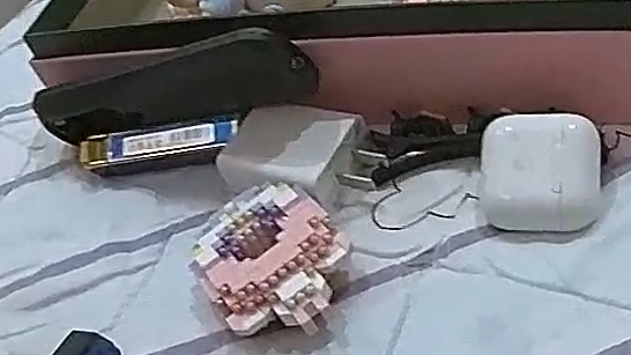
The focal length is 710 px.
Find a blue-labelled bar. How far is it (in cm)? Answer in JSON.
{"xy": [161, 146], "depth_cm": 29.2}
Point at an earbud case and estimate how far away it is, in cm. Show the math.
Pixel: (539, 175)
Opposite edges: (479, 174), (601, 174)
Apparent span = 601 - 479 = 122 px
True span ≈ 4.2 cm
Depth = focal length · true span / apparent span = 710 · 4.2 / 122 = 24.4 cm
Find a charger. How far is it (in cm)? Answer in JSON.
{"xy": [284, 154], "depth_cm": 27.0}
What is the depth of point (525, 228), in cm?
24.4
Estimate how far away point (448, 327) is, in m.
0.225
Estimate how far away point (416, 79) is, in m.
0.274
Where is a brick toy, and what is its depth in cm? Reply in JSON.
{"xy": [271, 256], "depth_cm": 23.3}
